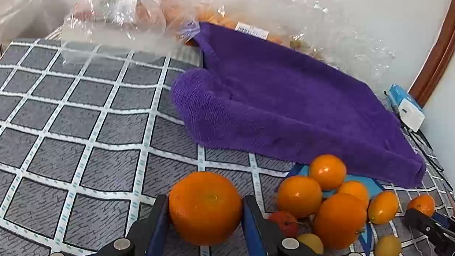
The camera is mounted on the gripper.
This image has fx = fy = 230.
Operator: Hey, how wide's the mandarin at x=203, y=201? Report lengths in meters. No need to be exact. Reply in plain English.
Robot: It's about 0.04 m across.
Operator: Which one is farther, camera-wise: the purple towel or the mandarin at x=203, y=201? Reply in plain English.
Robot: Probably the purple towel.
